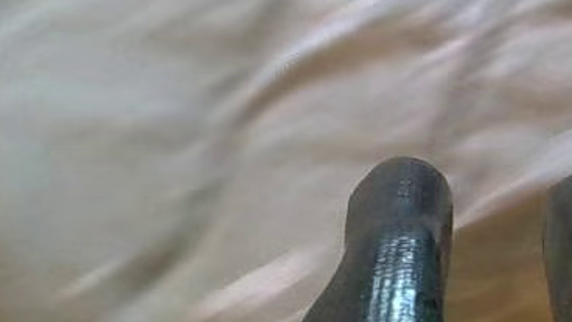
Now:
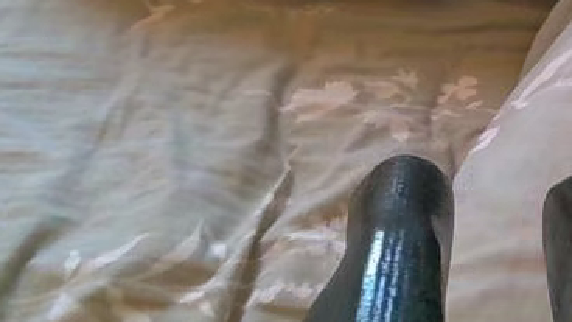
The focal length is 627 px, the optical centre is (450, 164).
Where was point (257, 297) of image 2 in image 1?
[492, 67]
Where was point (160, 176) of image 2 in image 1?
out of view
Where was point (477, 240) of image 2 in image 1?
out of view
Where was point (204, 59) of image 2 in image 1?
out of view
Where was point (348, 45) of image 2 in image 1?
out of view
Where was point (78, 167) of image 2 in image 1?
out of view
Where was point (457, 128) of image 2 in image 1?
out of view
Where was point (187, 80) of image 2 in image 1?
out of view
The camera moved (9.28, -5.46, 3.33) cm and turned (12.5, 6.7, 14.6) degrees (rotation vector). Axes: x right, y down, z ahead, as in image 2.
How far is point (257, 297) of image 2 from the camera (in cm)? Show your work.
In image 1: (492, 67)
Lens distortion: small
Without the rotation = (492, 67) rotated by (-12.5, -6.7, -14.6) degrees = (411, 205)
Disparity in x = 411 - 257 = 154 px
Pixels from centre = 411 - 450 = -39 px
Depth = (focal length × move right - pixels from centre × move ahead) / disparity = (627 × 9.28 - (-39) × 3.33) / 154 = (5818.56 - (-129.87)) / 154 = 5948.43 / 154 = 38.6 cm
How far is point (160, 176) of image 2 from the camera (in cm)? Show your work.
In image 1: out of view, so can't triangulate
Depth ≈ 45.2 cm
